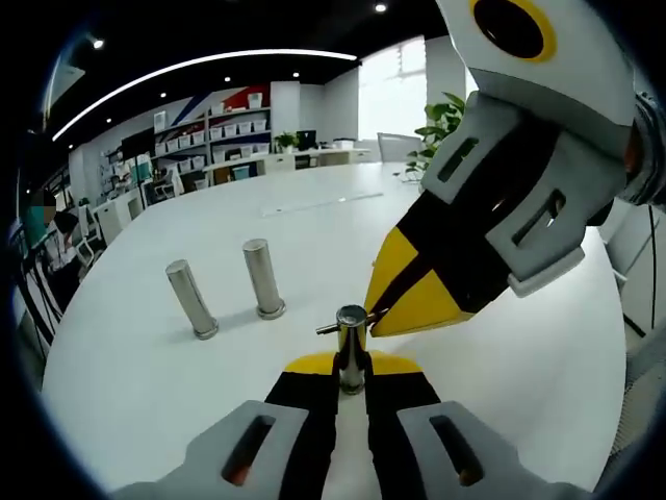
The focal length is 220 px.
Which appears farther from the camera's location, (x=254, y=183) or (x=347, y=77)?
(x=347, y=77)

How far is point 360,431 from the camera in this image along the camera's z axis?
0.305 ft

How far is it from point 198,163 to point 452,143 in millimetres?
5312

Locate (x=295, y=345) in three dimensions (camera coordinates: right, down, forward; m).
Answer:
(-0.038, 0.066, 0.149)

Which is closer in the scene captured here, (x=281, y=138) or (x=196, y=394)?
(x=196, y=394)

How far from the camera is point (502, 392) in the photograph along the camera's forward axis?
100 mm

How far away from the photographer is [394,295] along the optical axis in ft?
0.324

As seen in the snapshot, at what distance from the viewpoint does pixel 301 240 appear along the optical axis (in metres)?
0.301

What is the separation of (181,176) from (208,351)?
17.478 ft

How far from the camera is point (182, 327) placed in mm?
151

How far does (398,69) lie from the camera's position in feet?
8.448

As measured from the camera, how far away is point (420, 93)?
243.9 centimetres

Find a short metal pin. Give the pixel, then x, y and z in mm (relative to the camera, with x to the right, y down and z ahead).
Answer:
(353, 343), at (3, 40, 95)

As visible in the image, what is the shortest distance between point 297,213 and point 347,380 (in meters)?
0.343

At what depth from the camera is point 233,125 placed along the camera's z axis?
3734 mm

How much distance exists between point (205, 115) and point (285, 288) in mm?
5317

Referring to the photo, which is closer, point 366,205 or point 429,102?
point 366,205

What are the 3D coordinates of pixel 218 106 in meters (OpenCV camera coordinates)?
(-2.816, -3.240, 3.403)

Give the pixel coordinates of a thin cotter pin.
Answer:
[328, 329]
